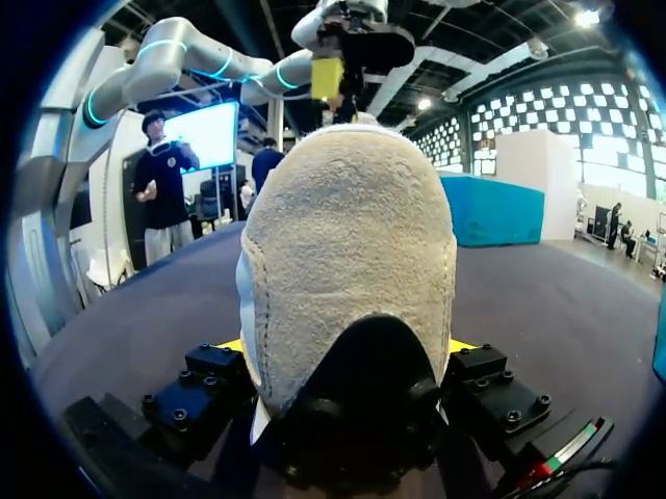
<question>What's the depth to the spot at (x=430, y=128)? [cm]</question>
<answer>The depth is 612 cm.</answer>
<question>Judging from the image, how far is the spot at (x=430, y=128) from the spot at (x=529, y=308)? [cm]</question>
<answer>Roughly 781 cm in a straight line.</answer>
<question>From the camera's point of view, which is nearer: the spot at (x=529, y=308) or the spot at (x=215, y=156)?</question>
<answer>the spot at (x=529, y=308)</answer>
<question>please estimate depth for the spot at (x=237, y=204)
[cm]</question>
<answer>Looks like 439 cm.</answer>
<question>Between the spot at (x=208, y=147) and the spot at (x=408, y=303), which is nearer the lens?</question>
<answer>Closer: the spot at (x=408, y=303)</answer>
